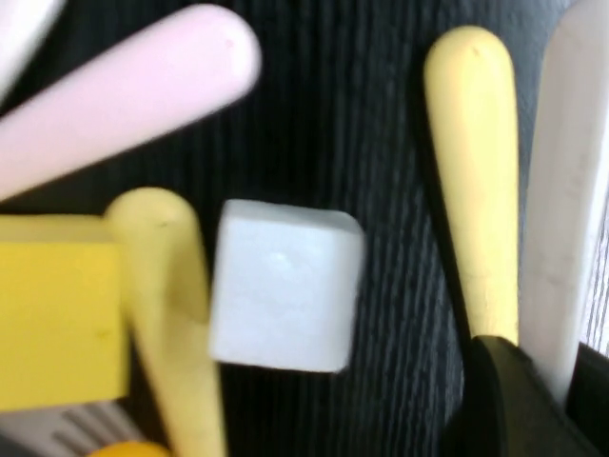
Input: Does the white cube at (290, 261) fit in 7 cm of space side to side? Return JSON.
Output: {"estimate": true}
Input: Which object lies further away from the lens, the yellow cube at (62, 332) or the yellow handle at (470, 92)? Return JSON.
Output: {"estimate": "yellow handle"}
